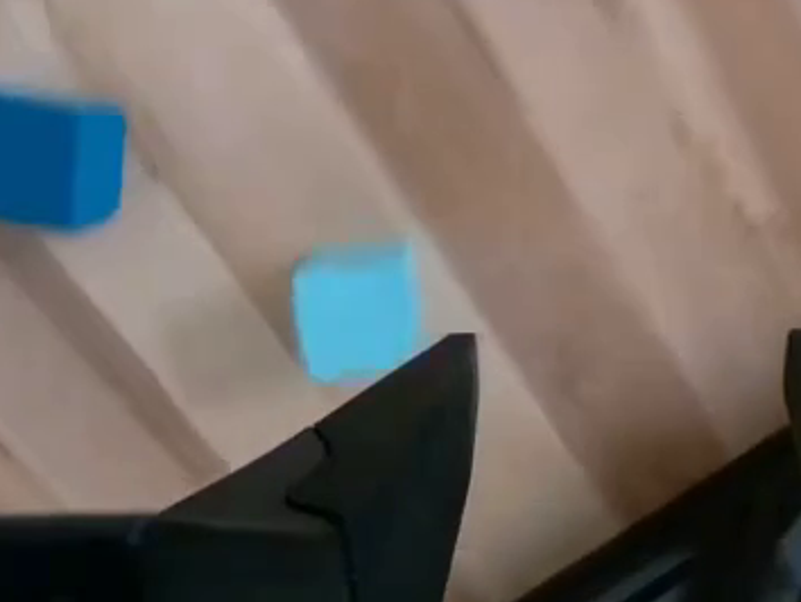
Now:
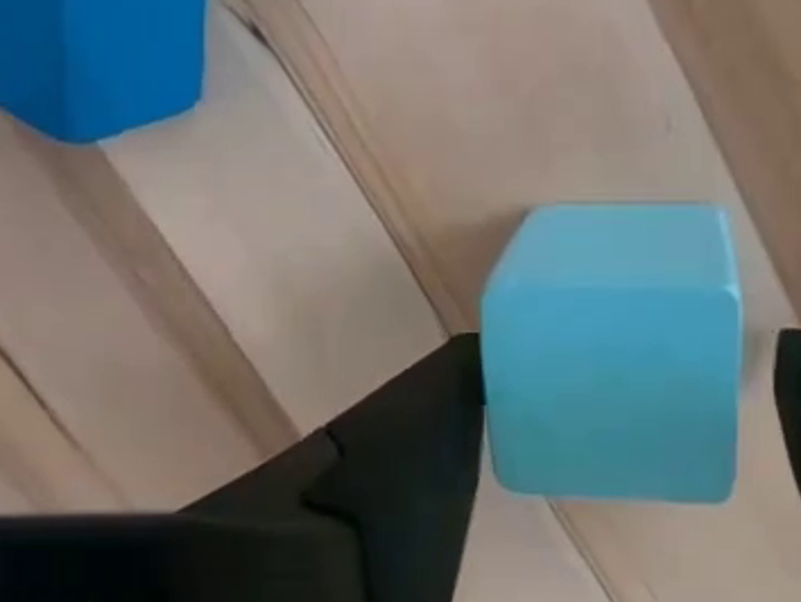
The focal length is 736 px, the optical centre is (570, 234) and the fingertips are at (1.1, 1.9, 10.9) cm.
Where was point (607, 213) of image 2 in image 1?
[351, 246]
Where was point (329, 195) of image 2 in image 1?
[194, 257]
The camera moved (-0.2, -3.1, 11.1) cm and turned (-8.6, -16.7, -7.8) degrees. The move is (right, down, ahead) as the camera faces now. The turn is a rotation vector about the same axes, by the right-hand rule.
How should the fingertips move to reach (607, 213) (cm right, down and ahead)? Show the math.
In image 1: (351, 246)
Lens distortion: small
Without the rotation = (351, 246) rotated by (8.6, 16.7, 7.8) degrees = (578, 122)
Disparity in y = 122 − 213 = -91 px
Pixels from centre = 122 − 234 = -112 px
Depth = (focal length × move down − pixels from centre × move ahead) / disparity = (736 × (-3.1) − (-112) × 11.1) / (-91) = (-2281.6 − (-1243.2)) / (-91) = -1038.4 / (-91) = 11.4 cm
Right of the camera = (x − centre x) × depth / focal length = (607 − 570) × 11.4 / 736 = 0.6 cm
Down from the camera = (y − centre y) × depth / focal length = (213 − 234) × 11.4 / 736 = -0.3 cm
Offset = (right, down, depth) − fingertips = (0.6, -0.3, 11.4) − (1.1, 1.9, 10.9) = (-0.5, -2.2, 0.5) cm
If I closed now, would that point be between the fingertips? no
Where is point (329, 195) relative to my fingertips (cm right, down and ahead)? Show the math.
In image 1: (194, 257)
Lens distortion: small
Without the rotation = (194, 257) rotated by (8.6, 16.7, 7.8) degrees = (440, 116)
Disparity in x = 440 − 329 = 111 px
Pixels from centre = 440 − 570 = -130 px
Depth = (focal length × move right − pixels from centre × move ahead) / disparity = (736 × (-0.2) − (-130) × 11.1) / 111 = (-147.2 − (-1443)) / 111 = 1295.8 / 111 = 11.7 cm
Right of the camera = (x − centre x) × depth / focal length = (329 − 570) × 11.7 / 736 = -3.8 cm
Down from the camera = (y − centre y) × depth / focal length = (195 − 234) × 11.7 / 736 = -0.6 cm
Offset = (right, down, depth) − fingertips = (-3.8, -0.6, 11.7) − (1.1, 1.9, 10.9) = (-4.9, -2.5, 0.8) cm
If I closed now, would that point be between the fingertips? no
